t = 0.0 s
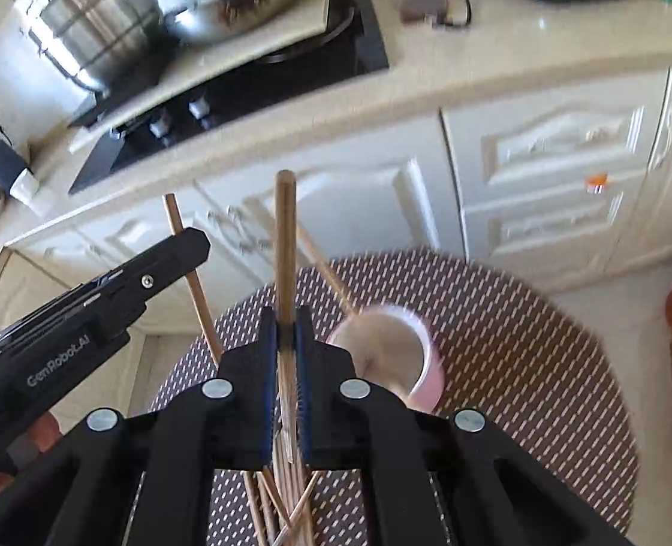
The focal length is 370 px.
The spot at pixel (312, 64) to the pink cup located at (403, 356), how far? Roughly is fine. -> Around 473 mm
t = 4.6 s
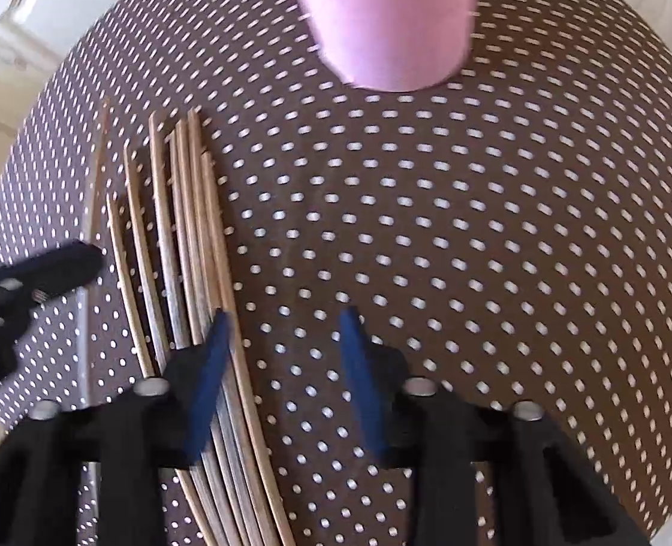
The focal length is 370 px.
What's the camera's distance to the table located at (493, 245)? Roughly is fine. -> Around 154 mm
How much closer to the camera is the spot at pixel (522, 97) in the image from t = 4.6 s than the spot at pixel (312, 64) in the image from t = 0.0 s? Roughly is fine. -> 371 mm
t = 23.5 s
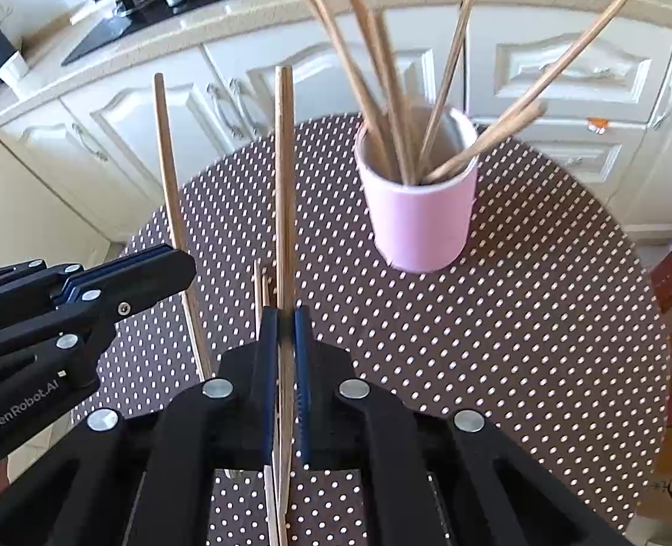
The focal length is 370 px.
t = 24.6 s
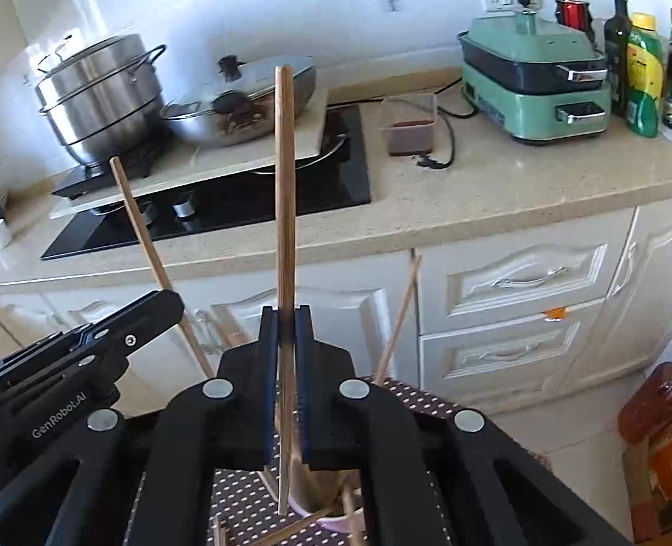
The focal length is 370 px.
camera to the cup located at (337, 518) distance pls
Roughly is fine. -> Around 237 mm
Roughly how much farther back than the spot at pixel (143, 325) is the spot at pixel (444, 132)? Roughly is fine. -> Around 498 mm
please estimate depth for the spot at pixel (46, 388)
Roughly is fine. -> Around 97 mm
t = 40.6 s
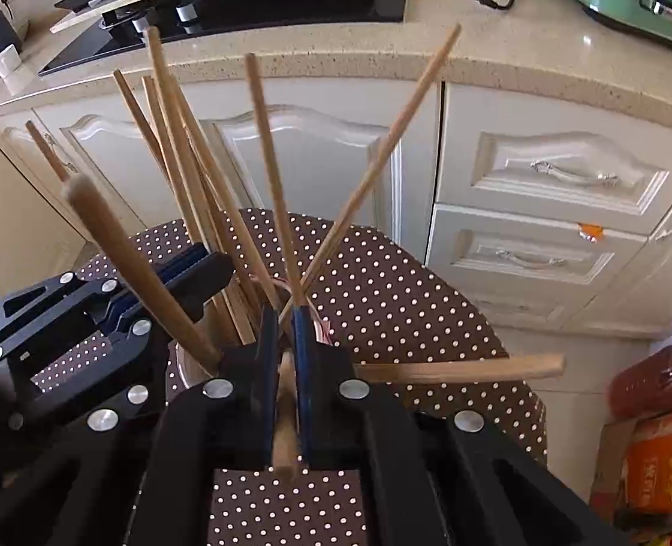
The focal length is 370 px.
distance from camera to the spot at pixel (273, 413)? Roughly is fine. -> Around 79 mm
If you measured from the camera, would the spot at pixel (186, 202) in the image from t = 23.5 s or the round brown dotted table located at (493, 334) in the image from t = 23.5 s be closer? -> The round brown dotted table located at (493, 334) in the image from t = 23.5 s
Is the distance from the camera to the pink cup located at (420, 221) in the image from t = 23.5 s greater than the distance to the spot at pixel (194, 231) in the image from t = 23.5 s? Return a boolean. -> False
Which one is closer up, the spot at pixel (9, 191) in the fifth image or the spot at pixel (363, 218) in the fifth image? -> The spot at pixel (363, 218) in the fifth image
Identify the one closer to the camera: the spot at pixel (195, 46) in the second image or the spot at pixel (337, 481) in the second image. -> The spot at pixel (337, 481) in the second image
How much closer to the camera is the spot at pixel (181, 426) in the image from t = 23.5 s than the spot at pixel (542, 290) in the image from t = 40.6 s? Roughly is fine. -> 625 mm
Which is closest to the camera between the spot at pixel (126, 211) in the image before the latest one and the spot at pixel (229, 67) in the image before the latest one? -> The spot at pixel (229, 67) in the image before the latest one
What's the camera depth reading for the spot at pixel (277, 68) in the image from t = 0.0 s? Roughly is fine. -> Around 566 mm
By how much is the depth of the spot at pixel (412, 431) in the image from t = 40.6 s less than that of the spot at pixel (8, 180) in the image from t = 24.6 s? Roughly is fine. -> 1028 mm
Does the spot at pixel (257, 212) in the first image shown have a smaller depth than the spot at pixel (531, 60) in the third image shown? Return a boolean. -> False
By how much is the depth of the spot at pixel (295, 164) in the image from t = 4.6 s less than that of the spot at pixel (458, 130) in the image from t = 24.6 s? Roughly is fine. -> 483 mm
